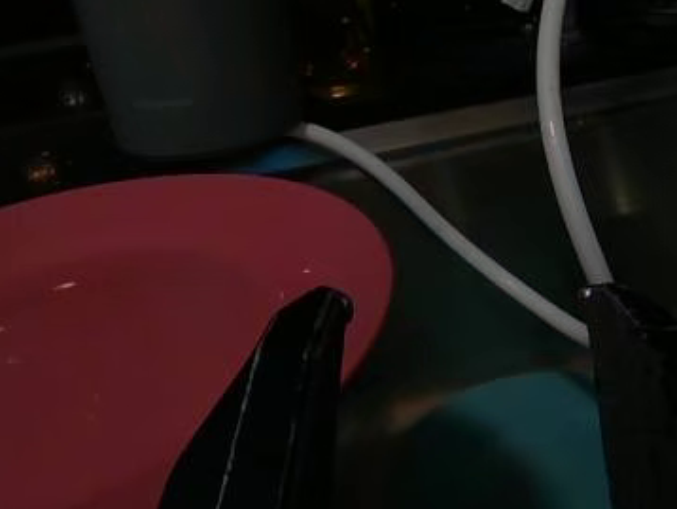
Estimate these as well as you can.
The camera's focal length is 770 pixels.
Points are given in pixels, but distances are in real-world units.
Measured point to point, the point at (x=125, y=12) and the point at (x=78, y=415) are 0.227 metres apart.
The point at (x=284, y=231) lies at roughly 0.288 metres from the camera.
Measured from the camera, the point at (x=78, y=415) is 0.241 metres away.
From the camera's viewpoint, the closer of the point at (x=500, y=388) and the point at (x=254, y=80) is the point at (x=254, y=80).
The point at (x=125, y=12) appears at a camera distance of 0.392 metres.
